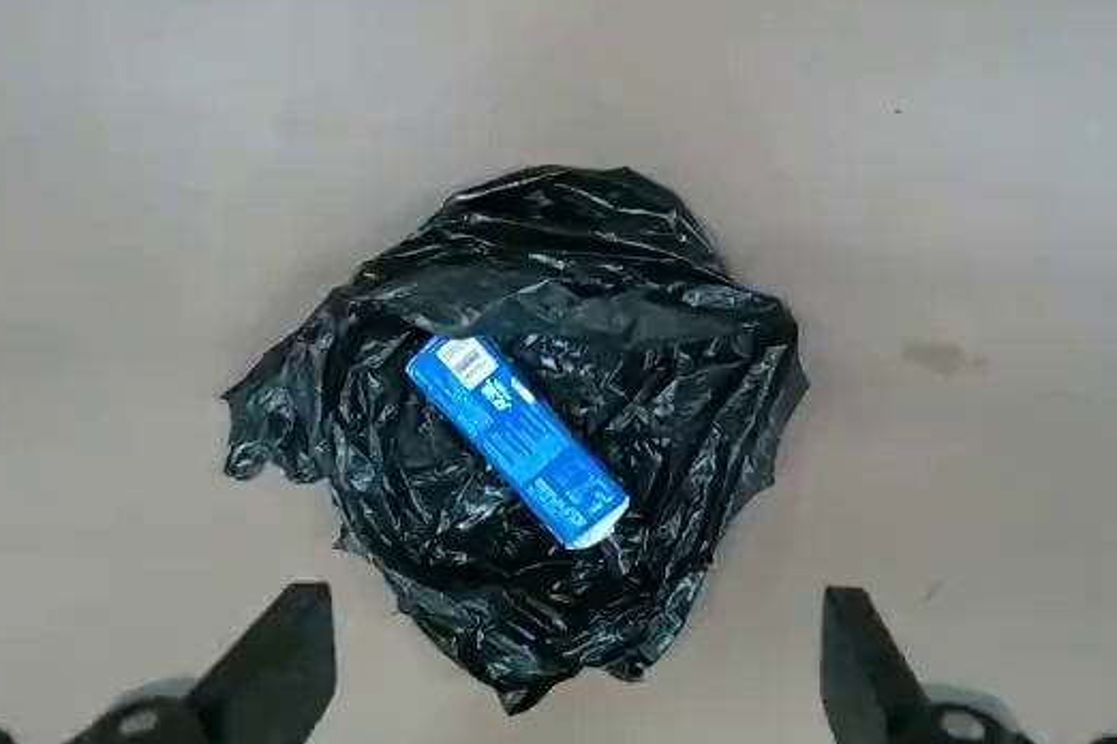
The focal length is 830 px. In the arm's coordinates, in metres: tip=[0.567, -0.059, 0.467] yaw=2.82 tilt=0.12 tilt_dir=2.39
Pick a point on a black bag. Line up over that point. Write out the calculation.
Black bag: pixel (587, 270)
Going straight down, the gripper lands at: (557, 321)
Error right in the image ~ 0.023 m
Error up in the image ~ 0.016 m
Image right, in the arm's axes = (cos(yaw), sin(yaw)) = (cos(2.82), sin(2.82)) = (-0.949, 0.316)
Image up, in the arm's axes = (-sin(yaw), cos(yaw)) = (-0.316, -0.949)
Move = error right * image right + error up * image up = 0.023 * (-0.949, 0.316) + 0.016 * (-0.316, -0.949) = (-0.027, -0.008) m
Goal = tip + move = (0.567, -0.059) + (-0.027, -0.008) = (0.540, -0.067) m
Distance to move = sqrt((-0.027)**2 + (-0.008)**2) = 0.028 m
Lined up to begin with (within 0.02 m)? 0.028 >= 0.02, so no
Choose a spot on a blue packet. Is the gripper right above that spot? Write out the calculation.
Blue packet: pixel (467, 381)
Going straight down, the gripper lands at: (557, 321)
Error right in the image ~ -0.060 m
Error up in the image ~ -0.055 m
Image right, in the arm's axes = (cos(yaw), sin(yaw)) = (cos(2.82), sin(2.82)) = (-0.949, 0.316)
Image up, in the arm's axes = (-sin(yaw), cos(yaw)) = (-0.316, -0.949)
Move = error right * image right + error up * image up = -0.060 * (-0.949, 0.316) + (-0.055) * (-0.316, -0.949) = (0.074, 0.033) m
Goal = tip + move = (0.567, -0.059) + (0.074, 0.033) = (0.641, -0.026) m
Distance to move = sqrt(0.074**2 + 0.033**2) = 0.081 m
Lined up (within 0.02 m)? 0.081 >= 0.02, so no
